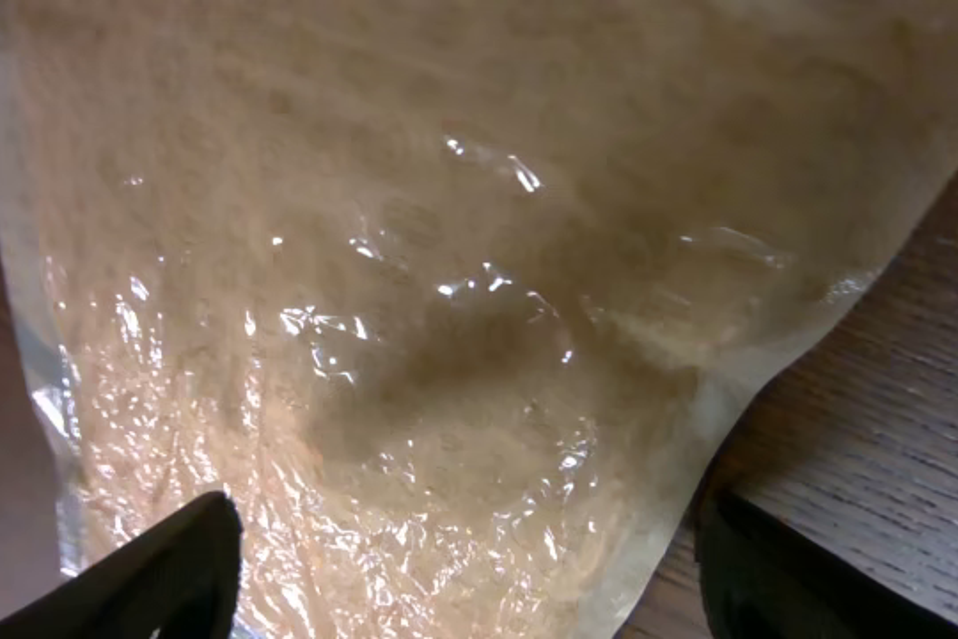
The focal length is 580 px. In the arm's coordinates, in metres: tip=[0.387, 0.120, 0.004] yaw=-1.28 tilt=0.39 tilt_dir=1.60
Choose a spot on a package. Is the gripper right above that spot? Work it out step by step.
Package: pixel (431, 245)
Where the gripper would land: (506, 496)
Error right in the image: about -0.013 m
Error up in the image: about 0.044 m
Image right, in the arm's axes = (cos(yaw), sin(yaw)) = (cos(-1.28), sin(-1.28)) = (0.287, -0.958)
Image up, in the arm's axes = (-sin(yaw), cos(yaw)) = (0.958, 0.287)
Move = error right * image right + error up * image up = -0.013 * (0.287, -0.958) + 0.044 * (0.958, 0.287) = (0.038, 0.025) m
New position = tip + move = (0.387, 0.120) + (0.038, 0.025) = (0.425, 0.145) m
Length of the move = sqrt(0.038^2 + 0.025^2) = 0.045 m
Lined up (within 0.02 m)? 0.045 >= 0.02, so no
